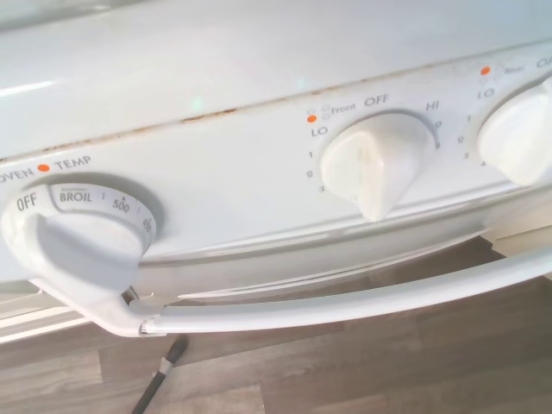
### camera to the spot at (280, 108) distance pls
Around 20.0 cm.

### I'd like the distance from the camera to the knob at pixel (73, 249).
The depth is 20.5 cm.

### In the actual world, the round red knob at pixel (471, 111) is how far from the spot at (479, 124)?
I don't see a round red knob.

### Check whether the distance from the camera to the spot at (219, 149) exceeds 30 cm.
nope

